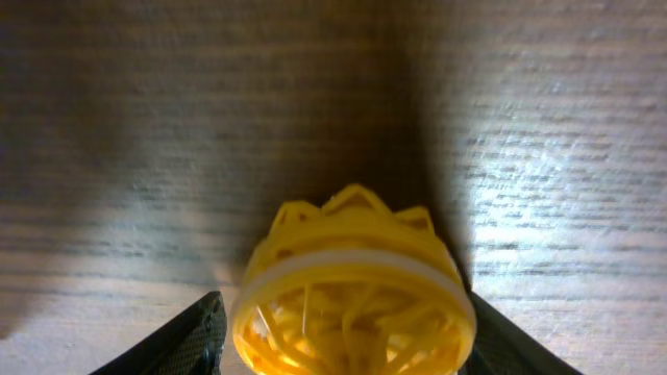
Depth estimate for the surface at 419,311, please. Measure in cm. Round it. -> 7 centimetres
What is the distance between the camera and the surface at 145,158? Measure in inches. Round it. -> 3 inches
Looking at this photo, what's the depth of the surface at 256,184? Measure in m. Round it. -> 0.08 metres
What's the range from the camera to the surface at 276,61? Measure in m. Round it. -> 0.06 metres
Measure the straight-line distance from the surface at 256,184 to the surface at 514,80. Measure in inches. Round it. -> 2 inches
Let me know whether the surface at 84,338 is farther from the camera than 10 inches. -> Nope
